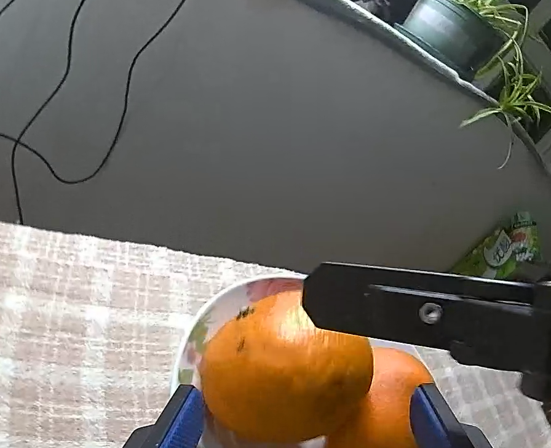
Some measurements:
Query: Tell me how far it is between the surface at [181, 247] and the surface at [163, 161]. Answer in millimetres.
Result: about 173 millimetres
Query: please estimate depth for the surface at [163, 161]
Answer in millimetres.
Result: about 515 millimetres
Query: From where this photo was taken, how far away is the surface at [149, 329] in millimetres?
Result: about 197 millimetres
